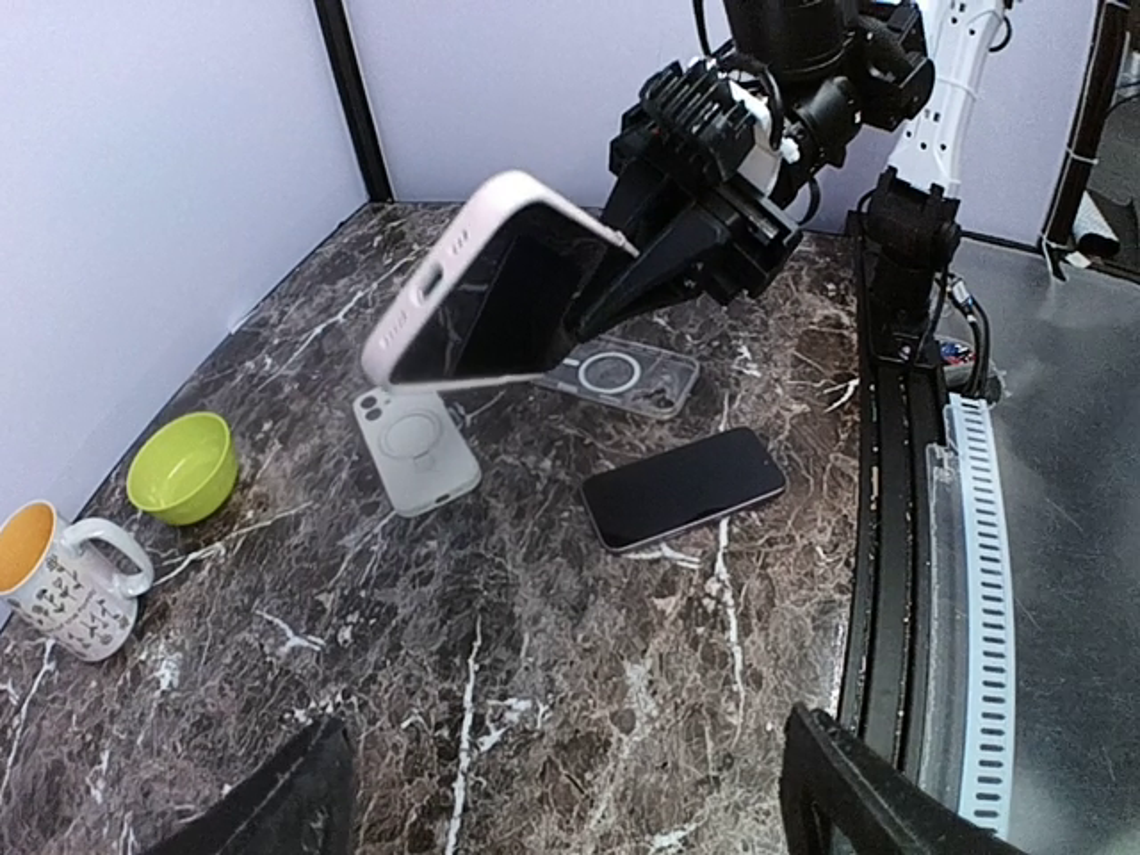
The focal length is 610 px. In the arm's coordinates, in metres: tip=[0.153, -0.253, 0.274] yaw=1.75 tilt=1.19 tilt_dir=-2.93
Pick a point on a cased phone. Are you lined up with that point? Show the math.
Cased phone: at (501, 287)
Where the gripper would land if it went straight down: below the picture
Offset right in the picture ≈ -0.016 m
Offset up in the picture ≈ 0.128 m
Picture right, in the arm's axes = (cos(yaw), sin(yaw)) = (cos(1.75), sin(1.75)) = (-0.178, 0.984)
Picture up, in the arm's axes = (-sin(yaw), cos(yaw)) = (-0.984, -0.178)
Move = offset right × picture right + offset up × picture up = -0.016 × (-0.178, 0.984) + 0.128 × (-0.984, -0.178) = (-0.123, -0.039) m
Goal = tip + move = (0.153, -0.253) + (-0.123, -0.039) = (0.030, -0.292) m
Distance to move = √((-0.123)² + (-0.039)²) = 0.129 m
Lined up (within 0.02 m)? 0.129 ≥ 0.02, so no
